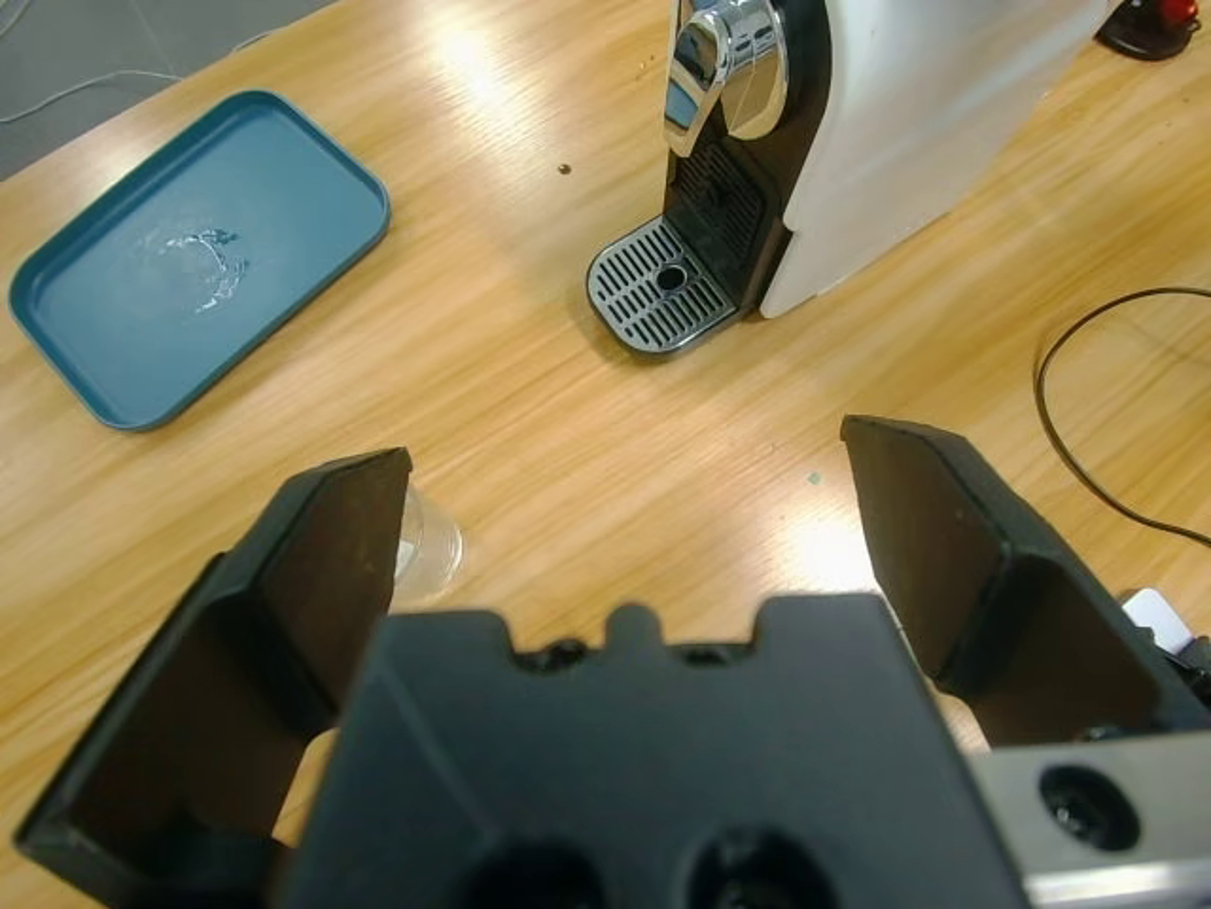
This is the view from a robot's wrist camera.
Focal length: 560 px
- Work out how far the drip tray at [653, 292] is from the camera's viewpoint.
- 35.7 cm or so.
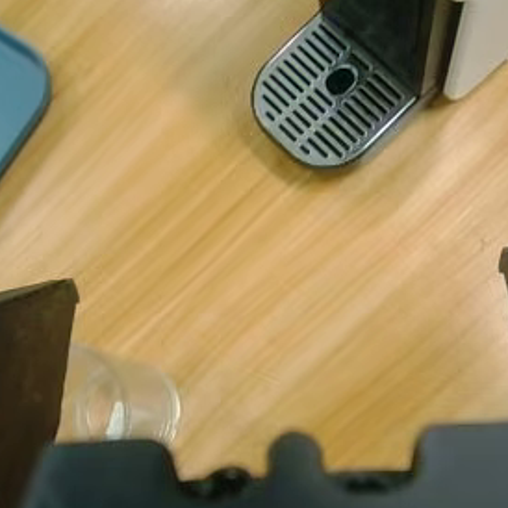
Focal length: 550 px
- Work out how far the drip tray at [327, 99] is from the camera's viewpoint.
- 32.5 cm or so.
